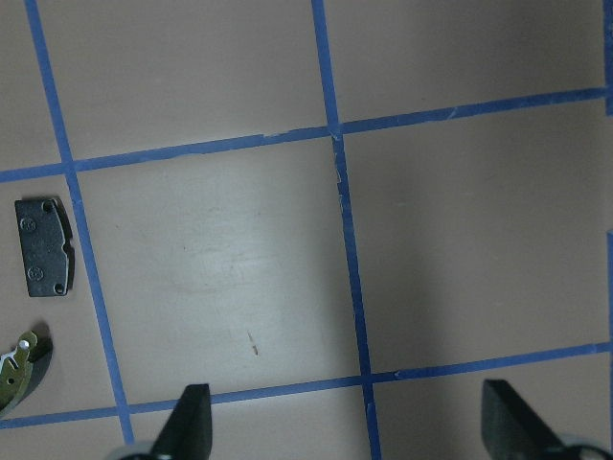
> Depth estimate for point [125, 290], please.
The depth is 41.8 centimeters.
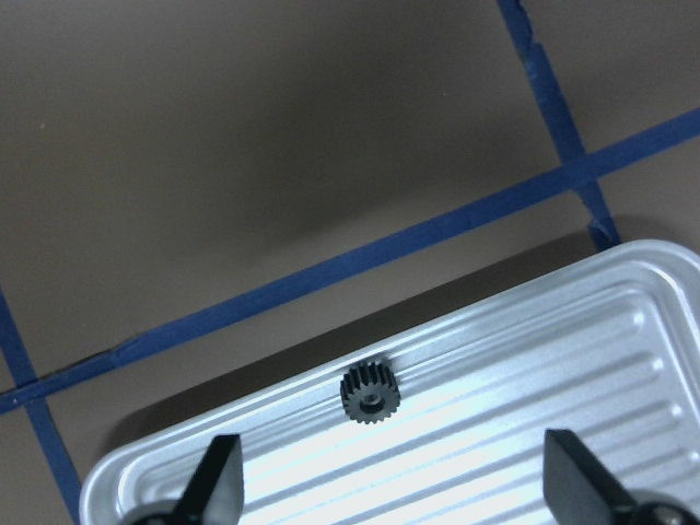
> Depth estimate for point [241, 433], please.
The depth is 20.6 centimeters.
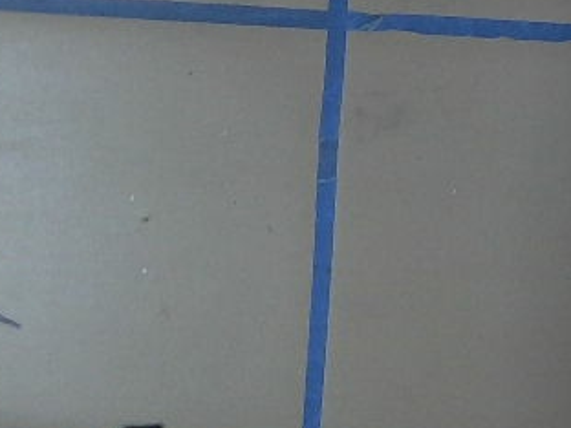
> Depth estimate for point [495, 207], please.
The depth is 45.6 centimeters.
